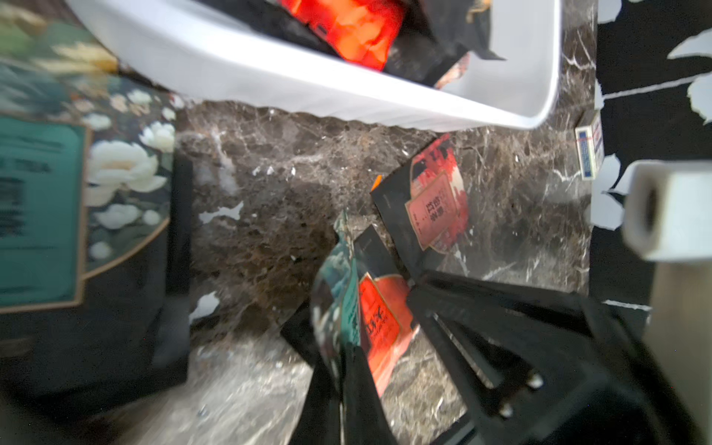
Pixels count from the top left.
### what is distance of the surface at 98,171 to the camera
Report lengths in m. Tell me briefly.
Measured from the camera, the surface at 98,171 is 0.075 m away.

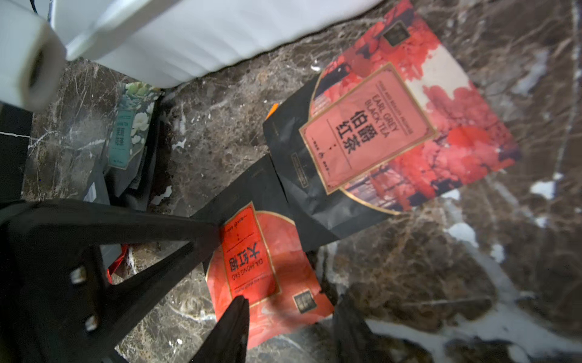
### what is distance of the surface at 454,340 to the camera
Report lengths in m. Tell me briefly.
Measured from the camera, the surface at 454,340 is 0.077 m away.

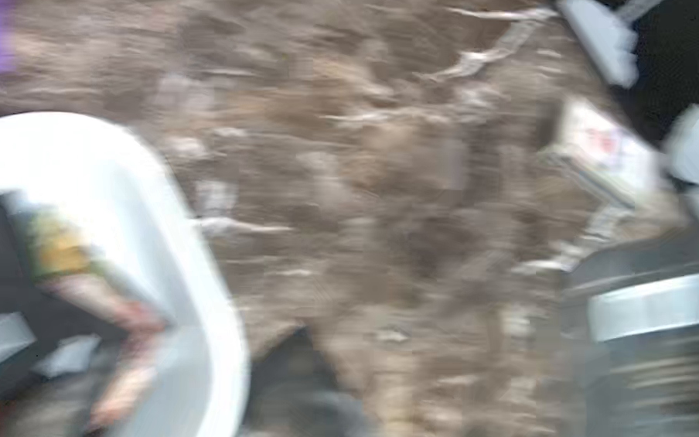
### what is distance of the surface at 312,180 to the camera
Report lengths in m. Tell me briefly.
Measured from the camera, the surface at 312,180 is 0.345 m away.

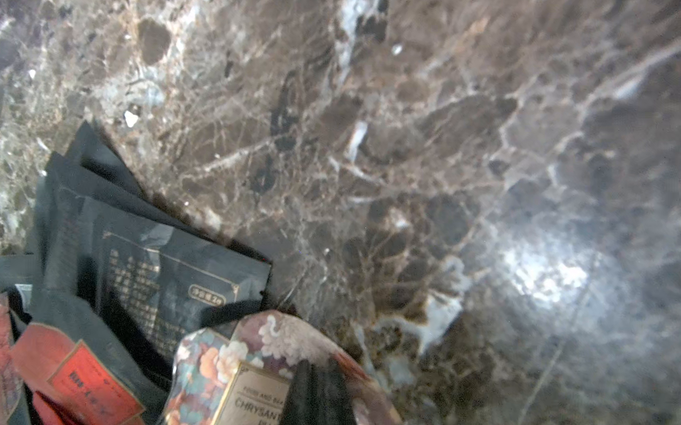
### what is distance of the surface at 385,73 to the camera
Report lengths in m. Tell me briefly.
Measured from the camera, the surface at 385,73 is 0.080 m away.

